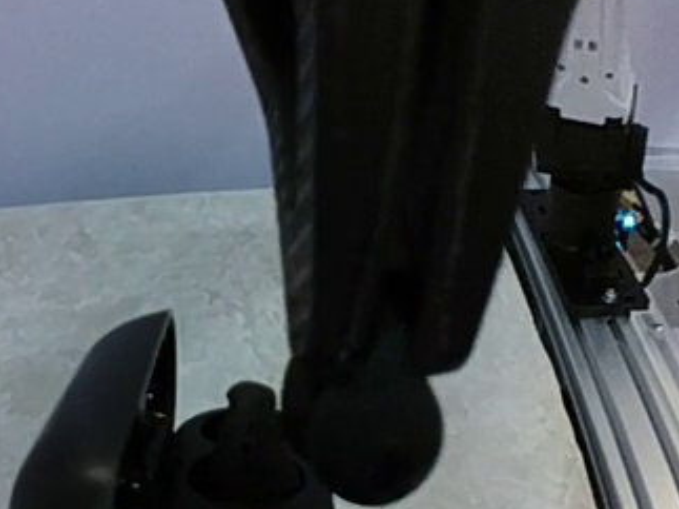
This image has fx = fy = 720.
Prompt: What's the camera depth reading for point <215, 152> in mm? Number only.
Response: 790

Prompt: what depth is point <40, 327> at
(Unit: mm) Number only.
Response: 547

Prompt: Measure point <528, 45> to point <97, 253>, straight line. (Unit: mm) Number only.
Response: 636

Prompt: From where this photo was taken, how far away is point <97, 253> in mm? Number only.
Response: 646

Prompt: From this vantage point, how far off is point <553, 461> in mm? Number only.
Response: 408

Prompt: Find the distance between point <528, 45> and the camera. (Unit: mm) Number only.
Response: 60

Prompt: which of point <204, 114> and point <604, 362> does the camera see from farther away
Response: point <204, 114>

